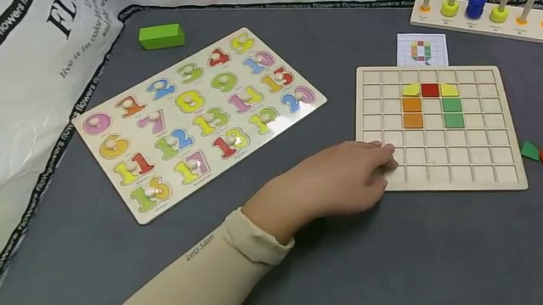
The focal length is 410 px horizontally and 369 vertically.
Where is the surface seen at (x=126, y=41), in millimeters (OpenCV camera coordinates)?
(-243, -213, 754)

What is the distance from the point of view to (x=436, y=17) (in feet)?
2.08

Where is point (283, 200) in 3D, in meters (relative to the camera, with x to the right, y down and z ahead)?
(0.014, 0.052, 0.425)

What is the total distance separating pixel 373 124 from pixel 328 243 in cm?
18.8

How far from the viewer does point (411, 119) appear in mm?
566

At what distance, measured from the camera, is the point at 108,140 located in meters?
0.65

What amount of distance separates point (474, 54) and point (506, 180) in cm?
23.4

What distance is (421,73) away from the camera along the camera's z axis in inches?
23.57

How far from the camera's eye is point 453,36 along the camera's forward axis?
61.4cm

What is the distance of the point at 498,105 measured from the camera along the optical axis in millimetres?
545

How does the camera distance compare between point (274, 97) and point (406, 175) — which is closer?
point (406, 175)

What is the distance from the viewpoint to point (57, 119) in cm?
63.6

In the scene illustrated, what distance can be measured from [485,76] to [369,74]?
181 mm

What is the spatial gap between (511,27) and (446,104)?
0.679 feet

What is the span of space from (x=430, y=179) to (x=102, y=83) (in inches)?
20.88

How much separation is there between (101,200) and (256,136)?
0.21 meters

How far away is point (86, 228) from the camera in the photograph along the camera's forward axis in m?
0.59

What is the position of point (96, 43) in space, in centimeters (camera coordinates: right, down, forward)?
(-26.0, -18.6, 67.9)

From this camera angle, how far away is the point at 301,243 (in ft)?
1.73
